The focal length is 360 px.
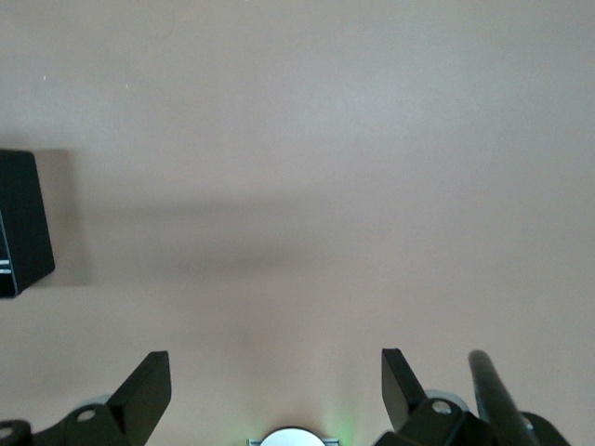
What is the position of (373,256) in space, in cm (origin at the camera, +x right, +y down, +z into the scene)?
(13.1, 5.8, 64.1)

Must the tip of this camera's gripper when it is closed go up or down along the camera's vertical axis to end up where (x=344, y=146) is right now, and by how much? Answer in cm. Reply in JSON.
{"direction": "up", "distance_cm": 19.0}

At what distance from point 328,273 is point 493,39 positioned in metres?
0.464

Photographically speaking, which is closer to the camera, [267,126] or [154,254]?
[267,126]

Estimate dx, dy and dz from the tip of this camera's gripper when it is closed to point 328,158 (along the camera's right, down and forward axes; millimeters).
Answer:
(59, -171, 443)

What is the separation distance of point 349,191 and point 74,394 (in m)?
0.687

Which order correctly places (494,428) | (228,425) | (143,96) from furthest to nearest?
(228,425) > (143,96) > (494,428)

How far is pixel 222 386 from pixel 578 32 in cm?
86.4

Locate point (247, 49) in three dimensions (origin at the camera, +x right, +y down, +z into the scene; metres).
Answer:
(-0.084, -0.281, 0.574)

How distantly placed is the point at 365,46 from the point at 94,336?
2.378 feet

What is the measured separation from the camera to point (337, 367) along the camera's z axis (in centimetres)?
69.2

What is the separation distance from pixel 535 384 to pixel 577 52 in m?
0.590

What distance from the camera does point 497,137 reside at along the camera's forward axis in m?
0.589

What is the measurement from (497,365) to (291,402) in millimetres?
404

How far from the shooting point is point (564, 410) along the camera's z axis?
69.4 cm

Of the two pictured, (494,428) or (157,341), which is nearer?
(494,428)

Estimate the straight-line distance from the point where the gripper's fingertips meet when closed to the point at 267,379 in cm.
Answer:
59.6

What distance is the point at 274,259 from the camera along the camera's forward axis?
2.129 feet

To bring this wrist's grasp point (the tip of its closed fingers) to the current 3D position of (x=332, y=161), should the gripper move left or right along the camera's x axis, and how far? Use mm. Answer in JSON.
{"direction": "right", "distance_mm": 66}

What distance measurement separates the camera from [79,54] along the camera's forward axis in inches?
23.03

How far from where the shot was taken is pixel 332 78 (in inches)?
22.79

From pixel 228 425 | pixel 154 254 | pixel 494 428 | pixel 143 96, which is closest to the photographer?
pixel 494 428

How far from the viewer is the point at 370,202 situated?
0.620 m

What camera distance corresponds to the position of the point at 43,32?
580 millimetres

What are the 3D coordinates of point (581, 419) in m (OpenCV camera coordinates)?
(0.548, 0.380, 0.697)

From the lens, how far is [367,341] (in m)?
0.678

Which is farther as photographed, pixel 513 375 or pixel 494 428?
pixel 513 375
